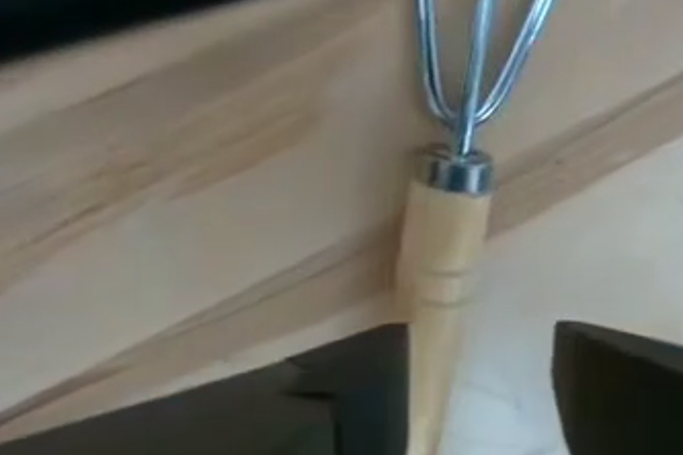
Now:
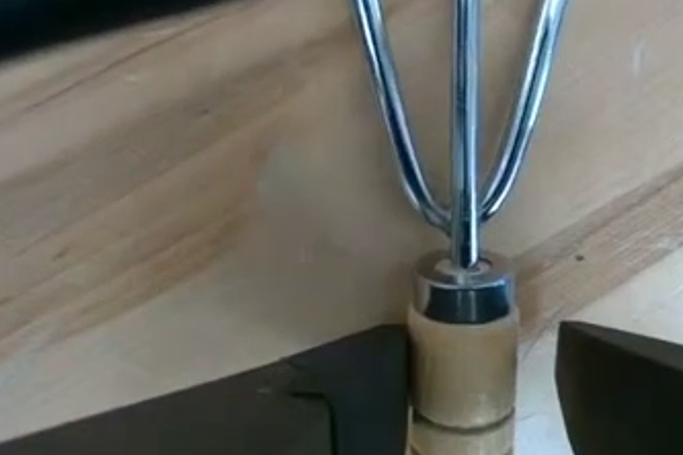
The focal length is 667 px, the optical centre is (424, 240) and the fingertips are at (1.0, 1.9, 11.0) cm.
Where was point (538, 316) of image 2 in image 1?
[514, 208]
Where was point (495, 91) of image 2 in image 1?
[505, 22]
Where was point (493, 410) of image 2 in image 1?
[465, 263]
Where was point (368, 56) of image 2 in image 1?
out of view
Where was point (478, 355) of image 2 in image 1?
[458, 219]
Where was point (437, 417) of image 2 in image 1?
[422, 264]
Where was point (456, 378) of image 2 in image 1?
[439, 235]
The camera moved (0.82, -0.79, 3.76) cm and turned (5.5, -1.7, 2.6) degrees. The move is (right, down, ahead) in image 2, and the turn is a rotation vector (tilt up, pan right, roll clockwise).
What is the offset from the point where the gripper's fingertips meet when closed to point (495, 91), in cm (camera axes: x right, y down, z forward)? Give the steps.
In image 1: (505, 22)
Lens distortion: small
Without the rotation = (505, 22) rotated by (-5.5, 1.7, -2.6) degrees = (514, 86)
Disparity in x = 514 − 495 = 19 px
Pixels from centre = 514 − 424 = 90 px
Depth = (focal length × move right − pixels from centre × move ahead) / disparity = (667 × 0.82 − 90 × 3.76) / 19 = (546.94 − 338.4) / 19 = 208.54 / 19 = 11.0 cm
Right of the camera = (x − centre x) × depth / focal length = (495 − 424) × 11.0 / 667 = 1.2 cm
Down from the camera = (y − centre y) × depth / focal length = (91 − 240) × 11.0 / 667 = -2.5 cm
From the fingertips = (right, down, depth) − fingertips = (1.2, -2.5, 11.0) − (1.0, 1.9, 11.0) = (0.2, -4.4, 0.0) cm
If I closed now, would that point be between the fingertips? no
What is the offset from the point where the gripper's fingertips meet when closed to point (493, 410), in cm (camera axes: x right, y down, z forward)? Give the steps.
In image 1: (465, 263)
Lens distortion: small
Without the rotation = (465, 263) rotated by (-5.5, 1.7, -2.6) degrees = (488, 325)
Disparity in y = 325 − 410 = -85 px
Pixels from centre = 325 − 240 = 85 px
Depth = (focal length × move down − pixels from centre × move ahead) / disparity = (667 × (-0.79) − 85 × 3.76) / (-85) = (-526.93 − 319.6) / (-85) = -846.53 / (-85) = 10.0 cm
Right of the camera = (x − centre x) × depth / focal length = (493 − 424) × 10.0 / 667 = 1.0 cm
Down from the camera = (y − centre y) × depth / focal length = (410 − 240) × 10.0 / 667 = 2.5 cm
From the fingertips = (right, down, depth) − fingertips = (1.0, 2.5, 10.0) − (1.0, 1.9, 11.0) = (0.0, 0.6, -1.0) cm
If I closed now, would that point be between the fingertips? yes
